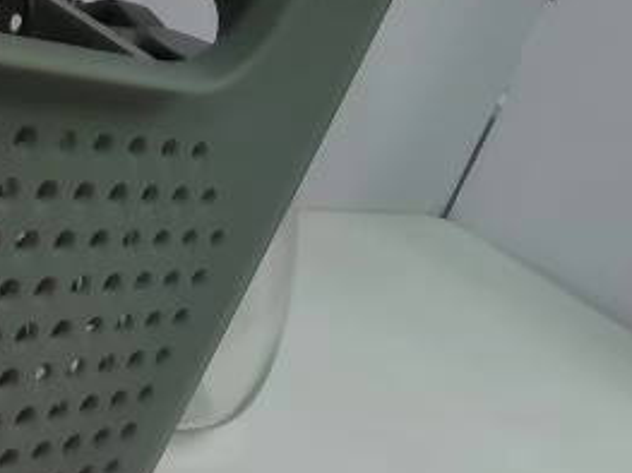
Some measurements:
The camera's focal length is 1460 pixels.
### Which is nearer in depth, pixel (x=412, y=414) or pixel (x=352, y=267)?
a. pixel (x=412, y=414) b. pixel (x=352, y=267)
a. pixel (x=412, y=414)

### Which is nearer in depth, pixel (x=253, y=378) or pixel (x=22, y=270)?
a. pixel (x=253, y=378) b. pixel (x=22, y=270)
b. pixel (x=22, y=270)

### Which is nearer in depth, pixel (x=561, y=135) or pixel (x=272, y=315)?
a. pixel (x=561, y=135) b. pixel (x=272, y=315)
b. pixel (x=272, y=315)

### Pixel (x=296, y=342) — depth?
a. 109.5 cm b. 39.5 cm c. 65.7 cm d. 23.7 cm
c. 65.7 cm

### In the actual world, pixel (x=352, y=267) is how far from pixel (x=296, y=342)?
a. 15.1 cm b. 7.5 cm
a. 15.1 cm

